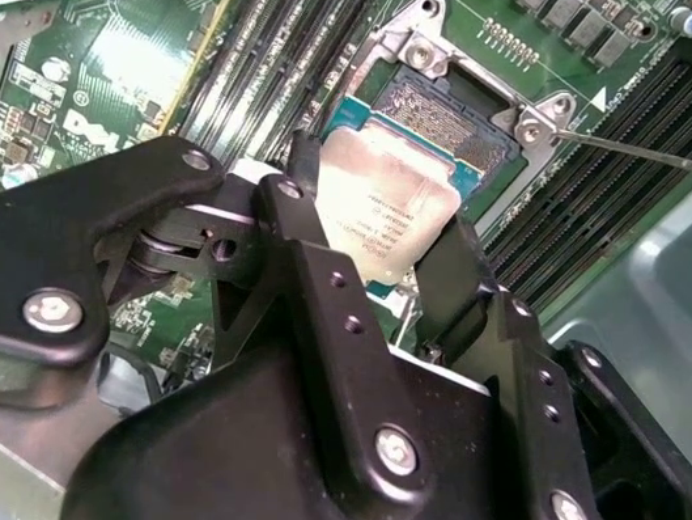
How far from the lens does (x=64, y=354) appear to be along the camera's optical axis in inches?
2.26

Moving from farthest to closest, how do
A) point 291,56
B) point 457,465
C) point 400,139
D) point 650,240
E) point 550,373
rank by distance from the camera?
1. point 650,240
2. point 291,56
3. point 400,139
4. point 550,373
5. point 457,465

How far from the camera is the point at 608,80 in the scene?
169 millimetres

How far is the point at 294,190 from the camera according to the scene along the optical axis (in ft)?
0.366

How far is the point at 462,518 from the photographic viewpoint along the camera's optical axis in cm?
6.8

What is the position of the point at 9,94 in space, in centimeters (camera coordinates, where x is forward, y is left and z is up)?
(17.2, 11.6, 5.7)

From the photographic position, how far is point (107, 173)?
0.087 m

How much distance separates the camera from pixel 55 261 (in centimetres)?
6.6

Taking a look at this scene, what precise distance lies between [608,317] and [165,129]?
0.584 ft

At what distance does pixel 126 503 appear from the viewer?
5.0cm

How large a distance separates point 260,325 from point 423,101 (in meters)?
0.108

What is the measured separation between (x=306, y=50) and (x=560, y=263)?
0.126 meters

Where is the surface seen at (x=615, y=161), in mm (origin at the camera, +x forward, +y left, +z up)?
(183, -95, 35)

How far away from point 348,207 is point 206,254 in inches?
2.09

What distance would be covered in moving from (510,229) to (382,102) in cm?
7.1

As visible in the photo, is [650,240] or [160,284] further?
[650,240]

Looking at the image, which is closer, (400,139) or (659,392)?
(400,139)

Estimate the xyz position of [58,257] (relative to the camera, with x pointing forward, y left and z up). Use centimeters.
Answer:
(6.7, 3.8, 0.0)

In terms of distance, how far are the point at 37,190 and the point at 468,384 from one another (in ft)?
0.255

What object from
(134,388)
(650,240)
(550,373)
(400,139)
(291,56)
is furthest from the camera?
(134,388)

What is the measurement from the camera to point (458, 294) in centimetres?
13.2

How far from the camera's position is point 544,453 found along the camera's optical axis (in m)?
0.076

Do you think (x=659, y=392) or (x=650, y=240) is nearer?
(x=659, y=392)
